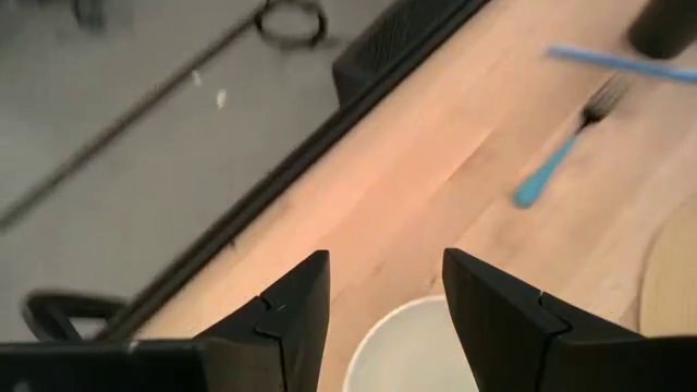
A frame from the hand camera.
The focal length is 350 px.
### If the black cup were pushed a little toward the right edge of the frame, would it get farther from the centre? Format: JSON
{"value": "yes"}

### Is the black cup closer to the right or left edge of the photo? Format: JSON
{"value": "right"}

